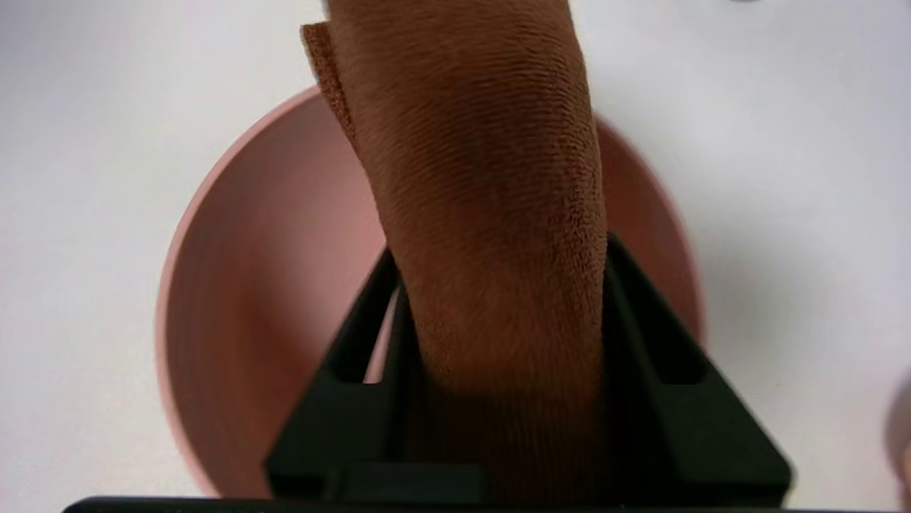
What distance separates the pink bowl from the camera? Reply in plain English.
The pink bowl sits about 15.3 cm away.
